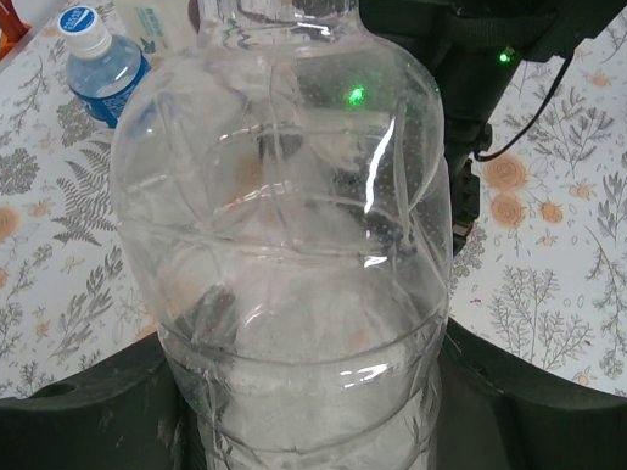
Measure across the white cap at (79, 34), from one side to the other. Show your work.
Actual size: about 2.8 cm
Edges: (66, 41), (102, 23)
Size in pixels = sqrt((102 - 66)^2 + (41 - 23)^2) = 40 px
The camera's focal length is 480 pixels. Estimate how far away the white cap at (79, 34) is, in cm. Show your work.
Depth = focal length * actual size / size in pixels = 480 * 2.8 / 40 = 33.6 cm
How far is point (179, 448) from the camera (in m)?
0.093
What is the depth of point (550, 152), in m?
0.453
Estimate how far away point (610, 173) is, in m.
0.439
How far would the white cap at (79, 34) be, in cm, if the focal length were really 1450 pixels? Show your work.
Depth = focal length * actual size / size in pixels = 1450 * 2.8 / 40 = 101.5 cm
